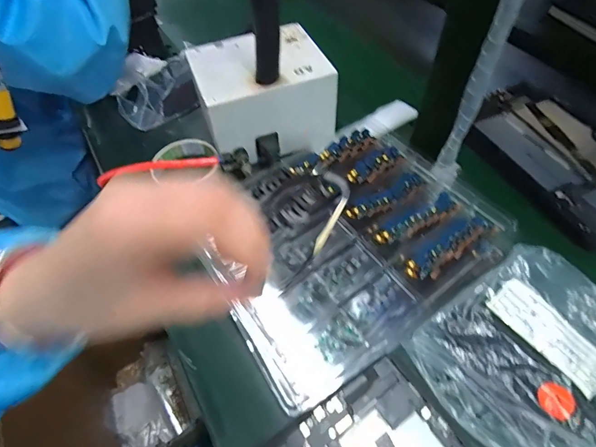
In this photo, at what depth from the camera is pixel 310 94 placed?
0.430 m

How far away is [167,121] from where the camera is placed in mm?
556

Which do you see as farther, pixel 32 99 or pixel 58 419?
pixel 58 419

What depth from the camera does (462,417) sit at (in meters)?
0.290

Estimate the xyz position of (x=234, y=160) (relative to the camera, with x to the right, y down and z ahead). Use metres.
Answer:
(-0.076, -0.075, 0.438)

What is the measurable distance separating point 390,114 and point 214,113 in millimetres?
243

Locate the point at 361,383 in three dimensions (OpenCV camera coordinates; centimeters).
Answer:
(5.1, 12.8, 29.5)

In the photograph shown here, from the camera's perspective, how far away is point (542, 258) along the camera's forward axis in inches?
13.42

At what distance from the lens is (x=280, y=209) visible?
14.98 inches

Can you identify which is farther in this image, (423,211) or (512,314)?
(423,211)

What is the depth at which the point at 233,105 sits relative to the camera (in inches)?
15.90

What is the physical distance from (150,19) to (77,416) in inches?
32.88

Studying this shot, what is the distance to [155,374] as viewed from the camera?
0.923 meters

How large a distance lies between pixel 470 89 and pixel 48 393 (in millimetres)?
953

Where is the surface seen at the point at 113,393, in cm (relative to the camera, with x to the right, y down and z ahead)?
(-44.3, 40.5, 86.9)

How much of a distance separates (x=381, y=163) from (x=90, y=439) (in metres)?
0.859

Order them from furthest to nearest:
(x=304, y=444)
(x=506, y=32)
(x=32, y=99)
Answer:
(x=32, y=99)
(x=506, y=32)
(x=304, y=444)

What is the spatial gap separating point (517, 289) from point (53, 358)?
0.358m

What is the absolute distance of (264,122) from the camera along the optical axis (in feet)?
1.433

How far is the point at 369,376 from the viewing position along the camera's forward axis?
11.67 inches

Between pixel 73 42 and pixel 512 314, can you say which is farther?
pixel 73 42

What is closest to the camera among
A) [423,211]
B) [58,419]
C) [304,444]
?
[304,444]

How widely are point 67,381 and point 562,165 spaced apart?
985 millimetres
